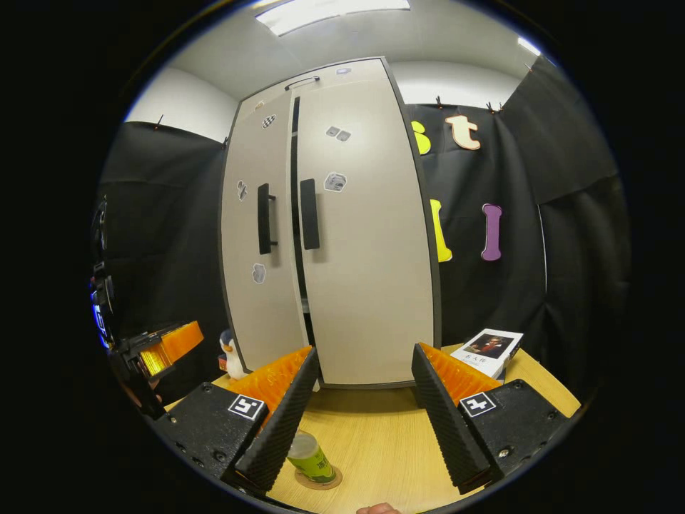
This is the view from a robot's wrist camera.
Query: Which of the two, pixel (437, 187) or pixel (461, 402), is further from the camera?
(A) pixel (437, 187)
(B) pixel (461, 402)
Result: (A)
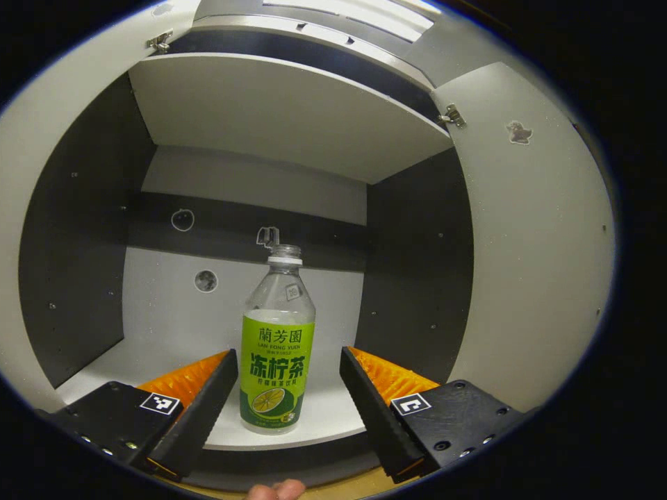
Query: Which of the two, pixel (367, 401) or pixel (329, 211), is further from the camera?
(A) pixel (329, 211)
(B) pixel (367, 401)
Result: (A)
